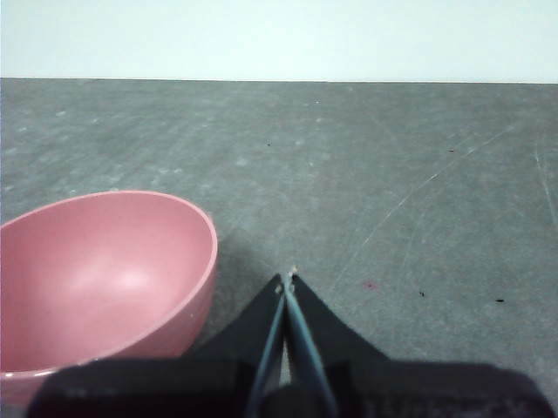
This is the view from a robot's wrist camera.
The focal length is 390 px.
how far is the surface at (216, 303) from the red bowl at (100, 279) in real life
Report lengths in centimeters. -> 8cm
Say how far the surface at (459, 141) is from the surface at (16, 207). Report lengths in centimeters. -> 51cm
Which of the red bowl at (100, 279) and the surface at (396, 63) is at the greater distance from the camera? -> the surface at (396, 63)
